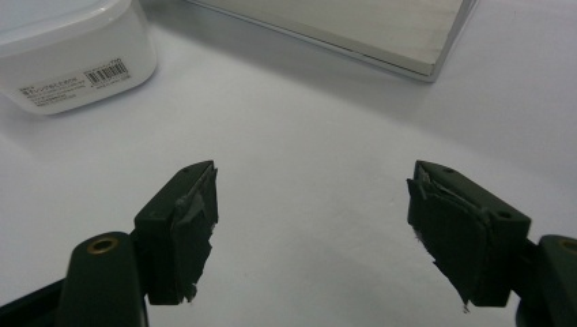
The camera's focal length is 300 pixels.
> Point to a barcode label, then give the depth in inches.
(72,81), 8.0 in
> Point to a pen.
This image doesn't seem to have a pen in it.
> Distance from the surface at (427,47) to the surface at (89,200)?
9.9 in or so.
